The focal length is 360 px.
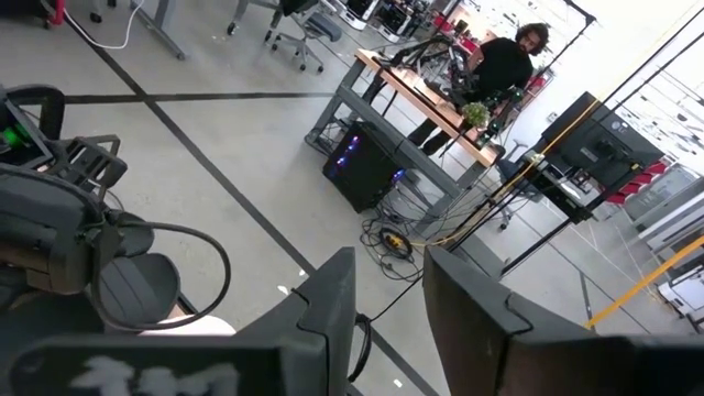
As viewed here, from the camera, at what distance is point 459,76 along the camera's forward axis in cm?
272.0

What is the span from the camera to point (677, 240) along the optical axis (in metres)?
4.808

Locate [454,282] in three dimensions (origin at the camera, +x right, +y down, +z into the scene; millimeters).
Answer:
(22, 18, 79)

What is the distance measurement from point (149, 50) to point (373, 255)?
7.120ft

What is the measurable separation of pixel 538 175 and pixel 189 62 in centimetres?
270.1

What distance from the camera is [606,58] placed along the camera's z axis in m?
3.314

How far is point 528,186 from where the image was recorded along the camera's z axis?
2.582 m

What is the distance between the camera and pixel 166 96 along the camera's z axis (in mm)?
2275

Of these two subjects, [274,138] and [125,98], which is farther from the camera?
[274,138]

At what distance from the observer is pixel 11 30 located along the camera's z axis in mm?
1916

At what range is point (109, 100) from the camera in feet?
6.450

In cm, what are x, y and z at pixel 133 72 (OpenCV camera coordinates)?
(-141.5, -82.2, 225.7)

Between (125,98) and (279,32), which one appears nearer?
(125,98)

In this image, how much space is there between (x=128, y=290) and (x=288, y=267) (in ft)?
4.950

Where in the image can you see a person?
(501, 66)

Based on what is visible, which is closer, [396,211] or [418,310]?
[418,310]

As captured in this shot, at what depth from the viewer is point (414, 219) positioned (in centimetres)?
283.6

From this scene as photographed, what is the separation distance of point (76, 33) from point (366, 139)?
1.958 meters
